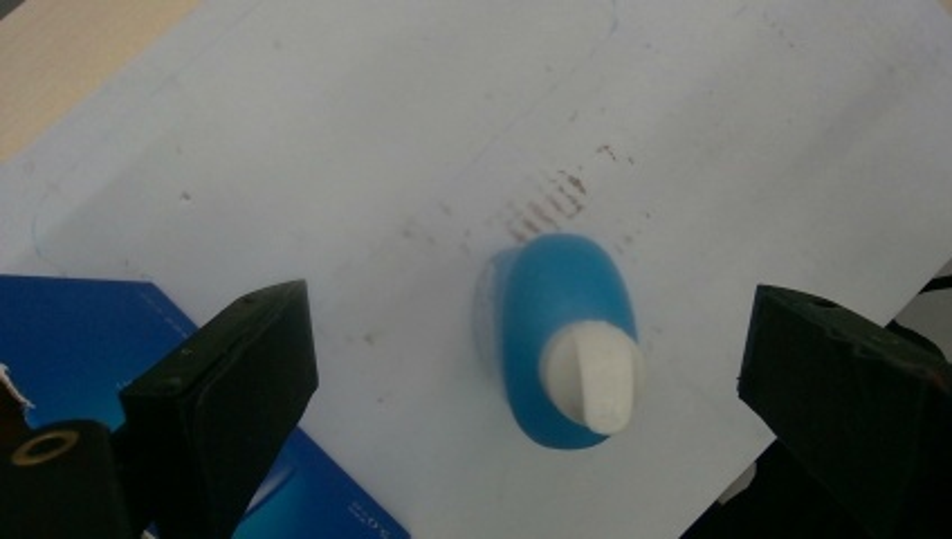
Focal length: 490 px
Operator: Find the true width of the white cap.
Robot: Looks like 29 mm.
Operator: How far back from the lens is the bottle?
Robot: It's 165 mm away.
